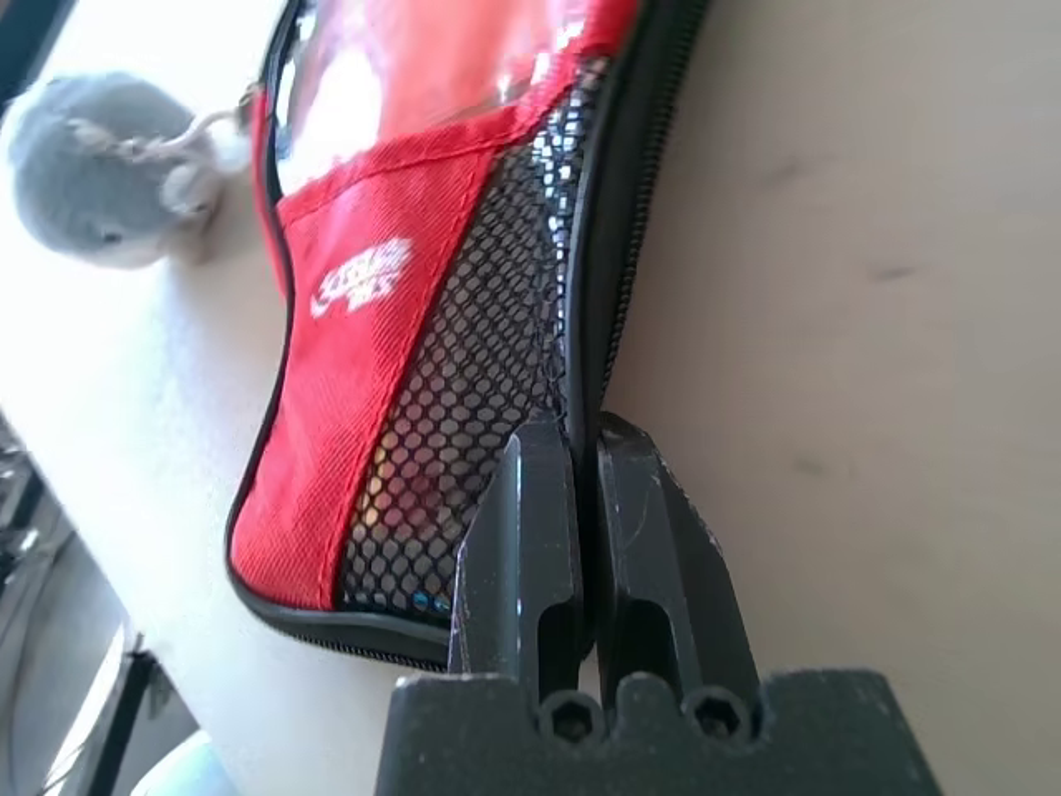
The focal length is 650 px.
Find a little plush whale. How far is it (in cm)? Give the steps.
Position in the image: (103, 168)
Opposite edges: (109, 266), (139, 77)
Size in the image = sqrt((139 - 109)**2 + (266 - 77)**2) = 191 px
True size ~ 6.9 cm
Depth = focal length * true size / size in the image = 650 * 6.9 / 191 = 23.5 cm
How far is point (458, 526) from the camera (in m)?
0.122
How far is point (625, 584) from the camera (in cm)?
8.1
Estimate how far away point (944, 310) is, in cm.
11.7
